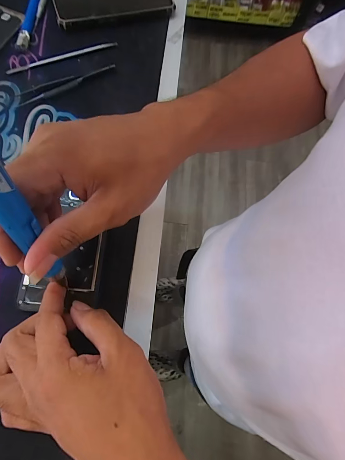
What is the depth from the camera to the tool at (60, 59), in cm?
36.5
